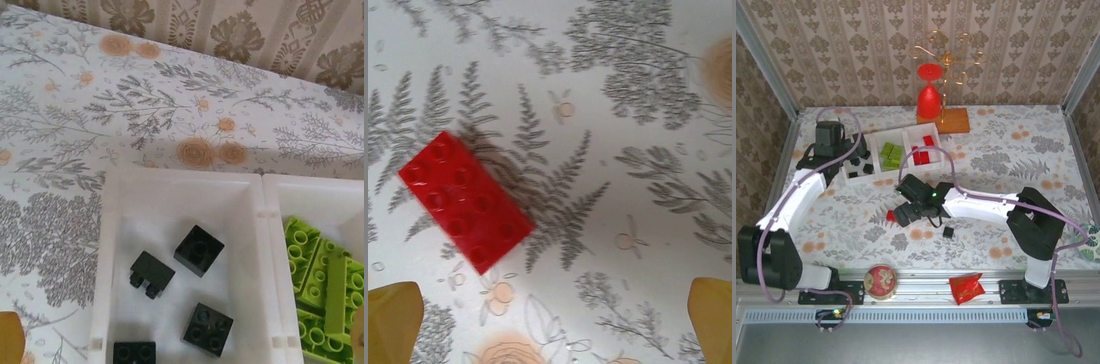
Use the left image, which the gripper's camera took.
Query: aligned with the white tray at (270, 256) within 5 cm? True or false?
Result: false
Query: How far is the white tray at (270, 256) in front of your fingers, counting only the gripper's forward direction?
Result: Measured along the approach axis, the fingertips are short of the white tray at (270, 256) by 12.5 cm.
